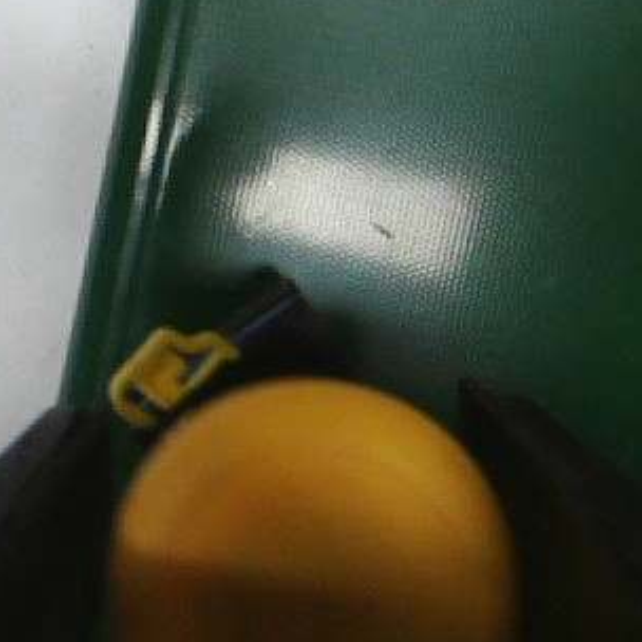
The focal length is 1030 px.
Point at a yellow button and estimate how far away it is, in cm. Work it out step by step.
Position in the image: (315, 569)
Opposite edges: (110, 574), (513, 584)
Size in pixels = √((513 - 110)² + (584 - 574)²) = 403 px
Real size ≈ 4.2 cm
Depth = focal length × real size / size in pixels = 1030 × 4.2 / 403 = 10.7 cm
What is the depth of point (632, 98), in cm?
17.1
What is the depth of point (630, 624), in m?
0.081
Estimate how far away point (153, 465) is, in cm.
11.2
